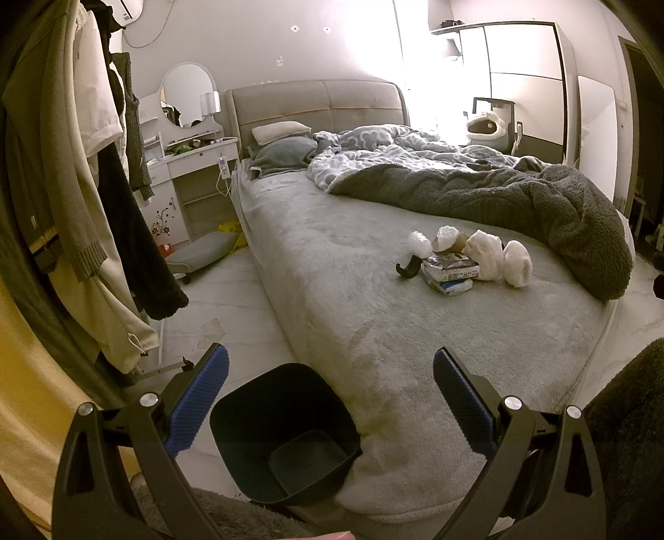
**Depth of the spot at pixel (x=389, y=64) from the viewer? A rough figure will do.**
Around 184 centimeters.

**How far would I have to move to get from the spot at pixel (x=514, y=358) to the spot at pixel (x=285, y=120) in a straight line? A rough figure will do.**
They're about 189 centimeters apart.

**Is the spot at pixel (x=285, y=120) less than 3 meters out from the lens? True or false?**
true

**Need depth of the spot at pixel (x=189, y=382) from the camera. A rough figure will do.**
Close to 7 centimeters.

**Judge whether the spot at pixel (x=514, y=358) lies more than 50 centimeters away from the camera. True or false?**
false

